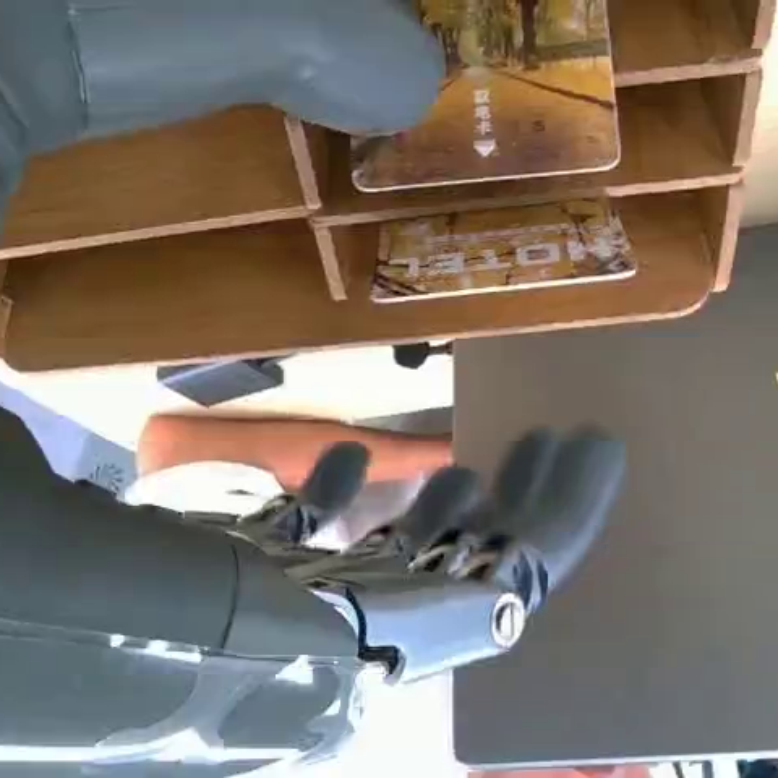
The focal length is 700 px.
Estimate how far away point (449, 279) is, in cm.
15.9
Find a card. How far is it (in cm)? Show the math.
Pixel: (530, 247)
Endpoints: (378, 263), (626, 237)
Size in pixels = sqrt((626 - 378)**2 + (263 - 237)**2) = 249 px
True size ~ 5.8 cm
Depth = focal length * true size / size in pixels = 700 * 5.8 / 249 = 16.3 cm
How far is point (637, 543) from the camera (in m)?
0.267
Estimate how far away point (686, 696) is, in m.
0.232
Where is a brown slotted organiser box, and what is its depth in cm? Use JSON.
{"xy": [182, 252], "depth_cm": 19.8}
